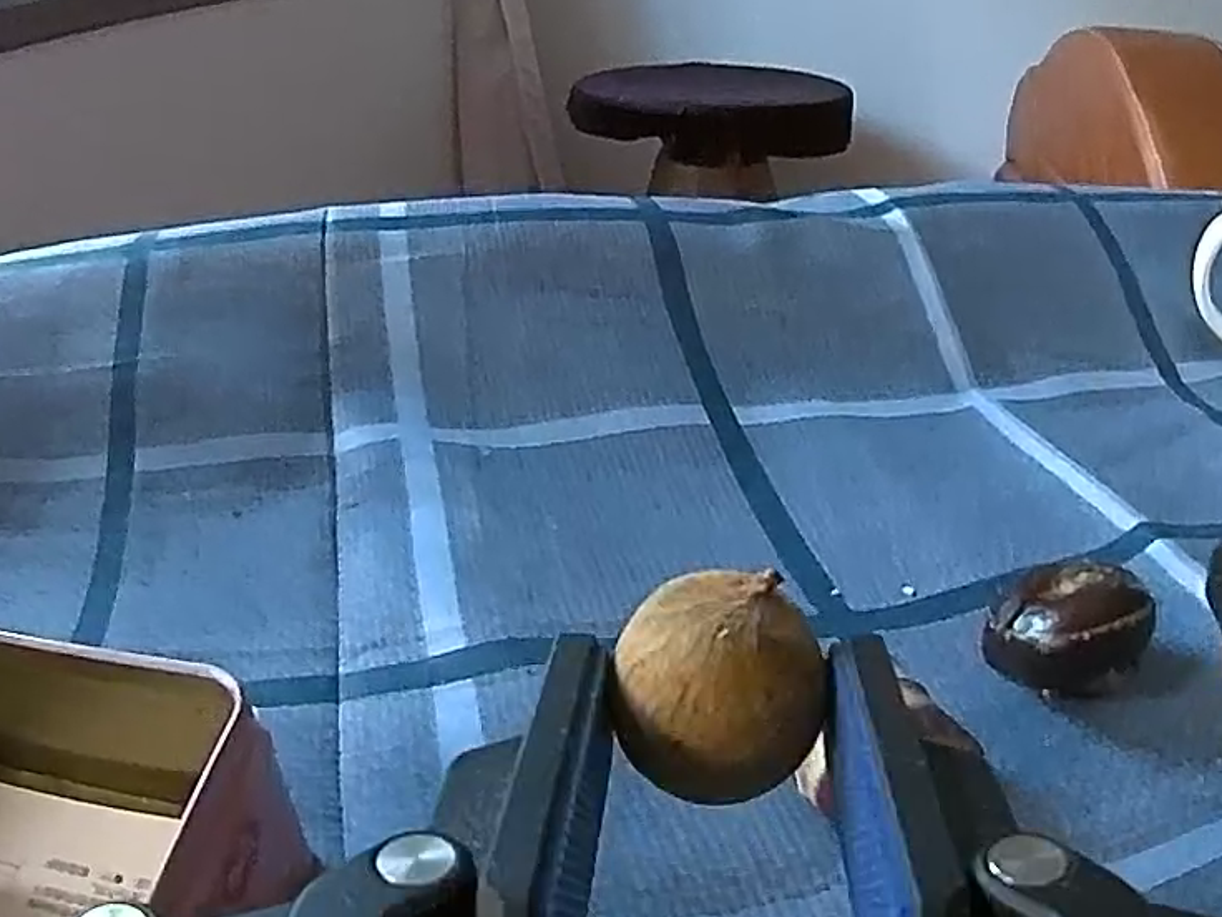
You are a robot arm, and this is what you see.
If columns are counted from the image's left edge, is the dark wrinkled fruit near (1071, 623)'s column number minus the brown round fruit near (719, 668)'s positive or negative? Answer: Positive.
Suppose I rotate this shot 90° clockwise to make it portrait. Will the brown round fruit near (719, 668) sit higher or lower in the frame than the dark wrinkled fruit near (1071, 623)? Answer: Higher.
